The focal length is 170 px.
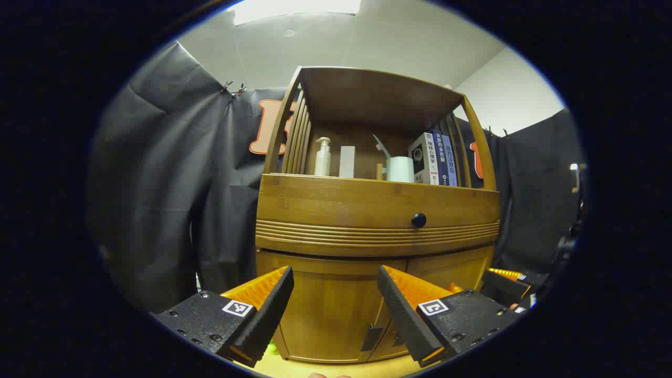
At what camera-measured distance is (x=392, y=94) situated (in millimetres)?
474

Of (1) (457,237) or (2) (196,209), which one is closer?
(1) (457,237)

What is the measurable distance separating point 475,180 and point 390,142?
522 millimetres

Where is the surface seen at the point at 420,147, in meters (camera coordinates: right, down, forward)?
(0.310, -0.183, 0.539)

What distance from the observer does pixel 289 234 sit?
25.2cm

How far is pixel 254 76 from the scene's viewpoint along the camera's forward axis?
2.916ft

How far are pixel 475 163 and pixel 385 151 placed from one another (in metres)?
0.597

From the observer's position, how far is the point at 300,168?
0.640 meters

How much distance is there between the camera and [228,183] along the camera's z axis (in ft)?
1.970

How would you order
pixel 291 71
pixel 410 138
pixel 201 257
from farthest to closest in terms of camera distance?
1. pixel 291 71
2. pixel 410 138
3. pixel 201 257

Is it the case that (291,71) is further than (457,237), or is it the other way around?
(291,71)

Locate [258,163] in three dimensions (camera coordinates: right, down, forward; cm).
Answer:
(-33.1, -13.7, 66.0)

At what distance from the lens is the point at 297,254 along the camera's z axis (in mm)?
255

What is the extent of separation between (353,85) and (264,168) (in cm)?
44.0

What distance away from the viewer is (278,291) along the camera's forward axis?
97 millimetres

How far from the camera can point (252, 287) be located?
93mm

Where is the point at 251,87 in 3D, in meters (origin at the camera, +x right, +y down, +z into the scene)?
(-0.595, -0.833, 0.856)

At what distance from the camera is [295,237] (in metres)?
0.252

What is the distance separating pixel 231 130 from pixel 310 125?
0.396 meters

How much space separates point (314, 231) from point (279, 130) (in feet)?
0.813

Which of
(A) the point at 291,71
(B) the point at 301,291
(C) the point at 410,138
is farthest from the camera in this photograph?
(A) the point at 291,71

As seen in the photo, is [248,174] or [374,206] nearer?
[374,206]

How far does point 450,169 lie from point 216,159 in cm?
91.1
